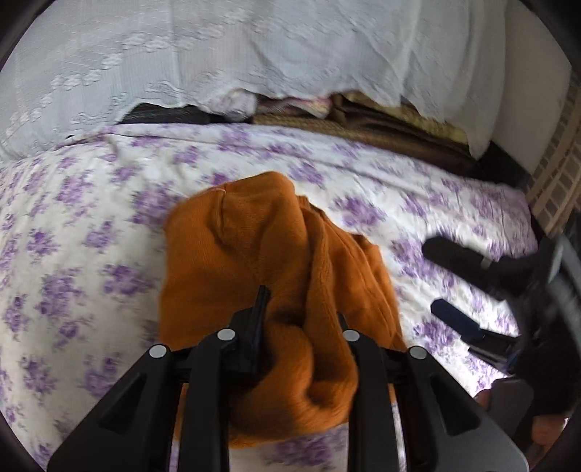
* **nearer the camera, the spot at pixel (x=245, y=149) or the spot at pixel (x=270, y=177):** the spot at pixel (x=270, y=177)
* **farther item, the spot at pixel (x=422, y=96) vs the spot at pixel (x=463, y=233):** the spot at pixel (x=422, y=96)
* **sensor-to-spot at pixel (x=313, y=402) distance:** 6.2 centimetres
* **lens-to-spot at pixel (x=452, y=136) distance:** 45.1 centimetres
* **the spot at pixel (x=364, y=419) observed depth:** 4.1 centimetres
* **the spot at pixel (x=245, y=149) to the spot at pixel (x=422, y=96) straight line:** 41.3 centimetres
